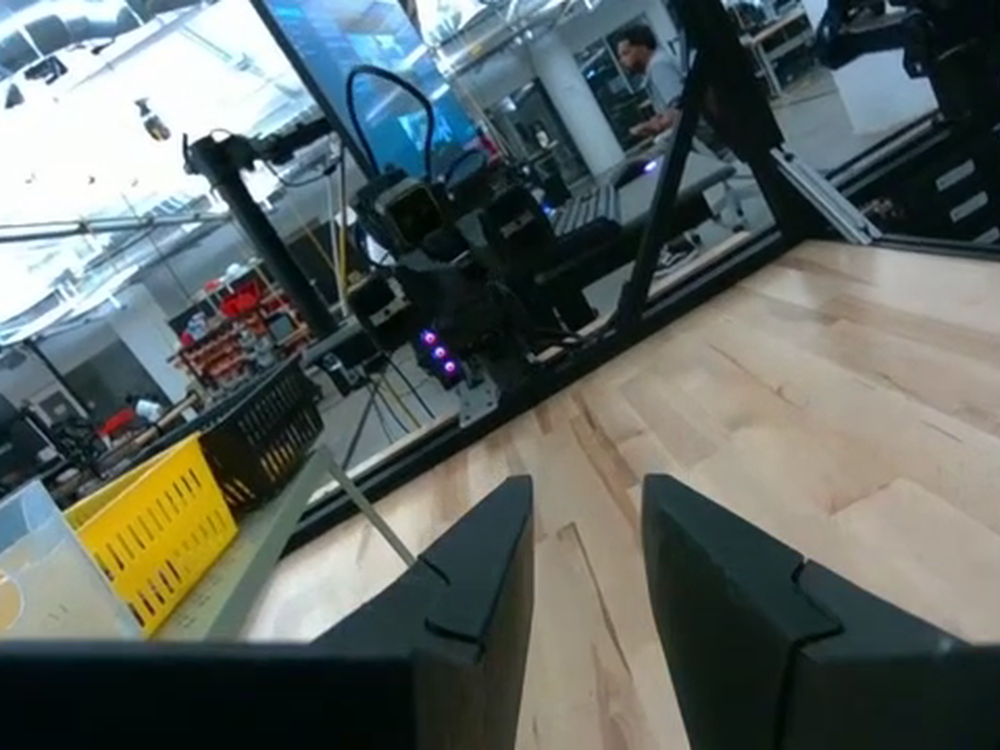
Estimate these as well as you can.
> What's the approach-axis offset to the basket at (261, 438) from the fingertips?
Looks like 26.7 cm.
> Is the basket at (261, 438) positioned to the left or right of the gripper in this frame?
The answer is left.
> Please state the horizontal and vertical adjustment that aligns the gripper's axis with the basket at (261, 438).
It's 17.0 cm left and 11.3 cm down.
